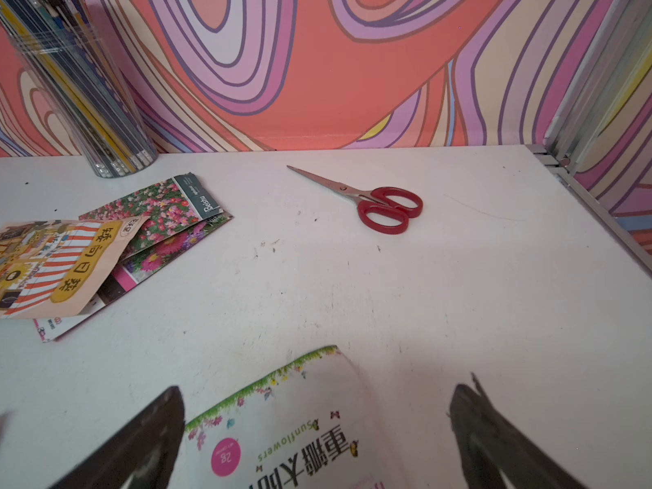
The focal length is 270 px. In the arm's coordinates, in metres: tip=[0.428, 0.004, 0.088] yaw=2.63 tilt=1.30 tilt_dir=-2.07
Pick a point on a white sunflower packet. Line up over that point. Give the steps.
White sunflower packet: pixel (302, 423)
Spot straight below the gripper: (326, 456)
Error right in the picture ≈ -0.013 m
Error up in the picture ≈ 0.015 m
Picture right, in the arm's axes = (cos(yaw), sin(yaw)) = (cos(2.63), sin(2.63)) = (-0.872, 0.490)
Picture up, in the arm's axes = (-sin(yaw), cos(yaw)) = (-0.490, -0.872)
Move = error right * picture right + error up * picture up = -0.013 * (-0.872, 0.490) + 0.015 * (-0.490, -0.872) = (0.004, -0.019) m
New position = tip + move = (0.428, 0.004) + (0.004, -0.019) = (0.432, -0.015) m
Length of the move = sqrt(0.004^2 + (-0.019)^2) = 0.019 m
Lined up to begin with (within 0.02 m)? 0.019 < 0.02, so yes
